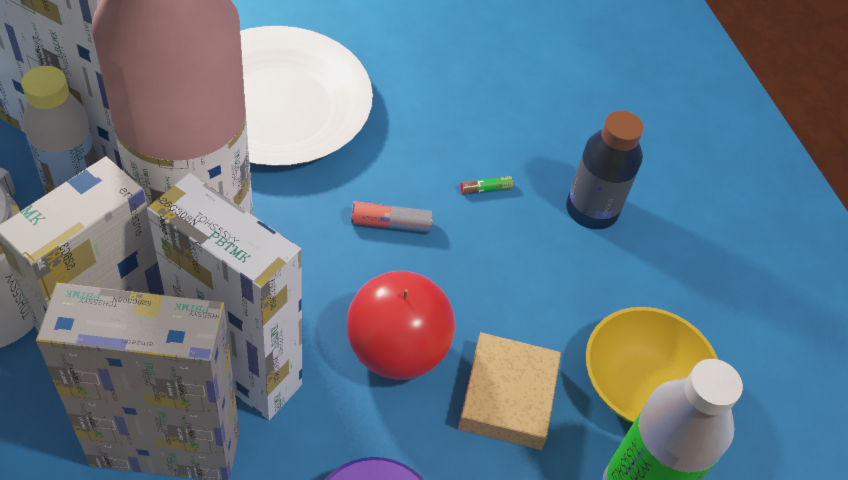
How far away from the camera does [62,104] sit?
0.73m

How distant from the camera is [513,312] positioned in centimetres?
79.3

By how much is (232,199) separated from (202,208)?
106 mm

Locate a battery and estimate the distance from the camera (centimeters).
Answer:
(391,217), 81.5 centimeters

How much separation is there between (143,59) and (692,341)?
0.45 metres

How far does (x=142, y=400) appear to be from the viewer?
1.961 ft

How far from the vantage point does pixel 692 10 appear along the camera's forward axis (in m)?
1.02

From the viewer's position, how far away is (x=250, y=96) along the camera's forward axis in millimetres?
893

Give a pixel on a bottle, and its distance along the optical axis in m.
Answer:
(681, 427), 0.601 m

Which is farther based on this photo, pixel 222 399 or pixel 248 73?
pixel 248 73

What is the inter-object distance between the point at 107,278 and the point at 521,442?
1.011 feet

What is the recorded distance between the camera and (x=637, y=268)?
830mm

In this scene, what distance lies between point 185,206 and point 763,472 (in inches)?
17.79

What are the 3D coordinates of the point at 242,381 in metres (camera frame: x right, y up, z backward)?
(-0.126, -0.098, -0.700)

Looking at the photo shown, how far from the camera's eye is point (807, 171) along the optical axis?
911mm

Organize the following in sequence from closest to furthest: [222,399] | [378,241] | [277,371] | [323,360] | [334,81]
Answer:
[222,399]
[277,371]
[323,360]
[378,241]
[334,81]

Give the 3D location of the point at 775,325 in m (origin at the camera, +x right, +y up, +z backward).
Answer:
(0.282, -0.069, -0.810)

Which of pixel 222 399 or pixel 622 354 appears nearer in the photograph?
pixel 222 399

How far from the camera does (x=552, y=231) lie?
2.768 feet
